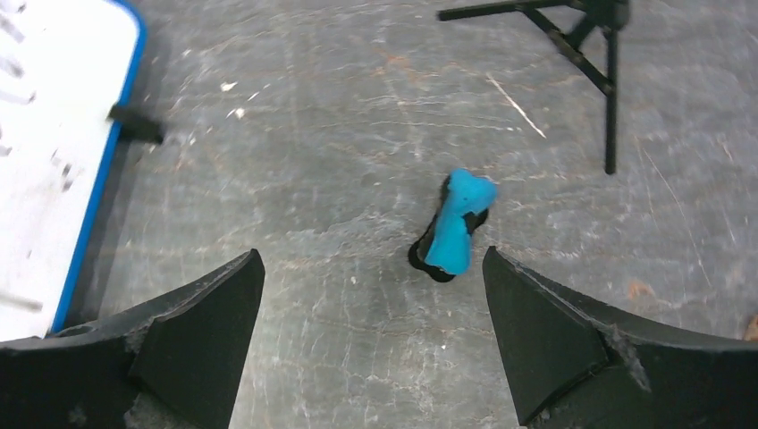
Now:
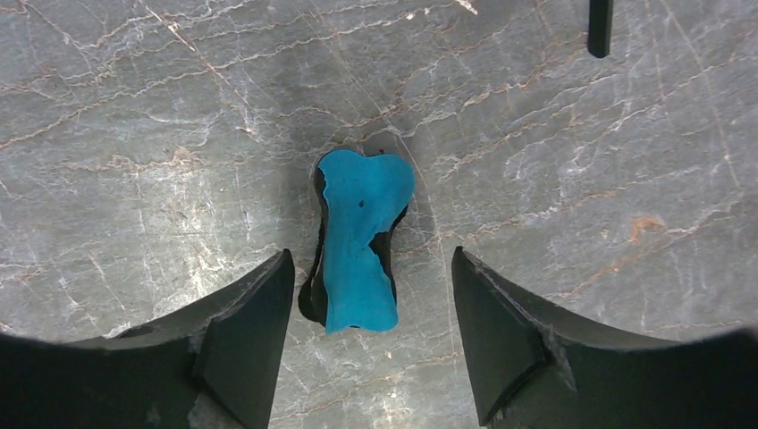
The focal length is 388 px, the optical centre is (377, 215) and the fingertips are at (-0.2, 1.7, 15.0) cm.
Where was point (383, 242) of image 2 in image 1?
[471, 223]
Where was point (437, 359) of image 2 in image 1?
[479, 331]
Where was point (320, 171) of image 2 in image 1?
[448, 177]
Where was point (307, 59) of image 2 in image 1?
[455, 132]
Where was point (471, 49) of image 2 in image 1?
[538, 152]
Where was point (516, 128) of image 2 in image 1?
[557, 198]
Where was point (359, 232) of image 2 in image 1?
[460, 212]
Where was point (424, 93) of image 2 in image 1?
[509, 165]
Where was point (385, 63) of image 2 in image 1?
[492, 145]
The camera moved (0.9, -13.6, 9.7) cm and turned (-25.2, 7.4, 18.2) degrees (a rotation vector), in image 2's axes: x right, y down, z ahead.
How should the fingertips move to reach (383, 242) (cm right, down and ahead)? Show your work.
Match in image 1: (471, 223)
Lens distortion: small
Without the rotation = (471, 223) rotated by (25.2, -7.4, -18.2) degrees = (395, 21)
Parallax in y = 21 − 242 = -221 px
Pixels from centre = 21 − 215 = -194 px
Depth = (focal length × move down − pixels from centre × move ahead) ÷ parallax = (388 × (-13.6) − (-194) × 9.7) ÷ (-221) = (-5276.8 − (-1881.8)) ÷ (-221) = -3395 ÷ (-221) = 15.4 cm
Right of the camera = (x − centre x) × depth ÷ focal length = (383 − 377) × 15.4 ÷ 388 = 0.2 cm
Down from the camera = (y − centre y) × depth ÷ focal length = (242 − 215) × 15.4 ÷ 388 = 1.1 cm
Offset = (right, down, depth) − fingertips = (0.2, 1.1, 15.4) − (-0.2, 1.7, 15.0) = (0.4, -0.6, 0.4) cm
Would closing now pinch that exact spot? maybe
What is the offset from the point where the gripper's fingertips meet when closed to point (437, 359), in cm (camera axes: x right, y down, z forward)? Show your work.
Match in image 1: (479, 331)
Lens distortion: small
Without the rotation = (479, 331) rotated by (25.2, -7.4, -18.2) degrees = (429, 130)
Parallax in y = 130 − 359 = -229 px
Pixels from centre = 130 − 215 = -85 px
Depth = (focal length × move down − pixels from centre × move ahead) ÷ parallax = (388 × (-13.6) − (-85) × 9.7) ÷ (-229) = (-5276.8 − (-824.5)) ÷ (-229) = -4452.3 ÷ (-229) = 19.4 cm
Right of the camera = (x − centre x) × depth ÷ focal length = (437 − 377) × 19.4 ÷ 388 = 3.0 cm
Down from the camera = (y − centre y) × depth ÷ focal length = (359 − 215) × 19.4 ÷ 388 = 7.2 cm
Offset = (right, down, depth) − fingertips = (3.0, 7.2, 19.4) − (-0.2, 1.7, 15.0) = (3.2, 5.5, 4.4) cm
Would closing now pinch that exact spot? no
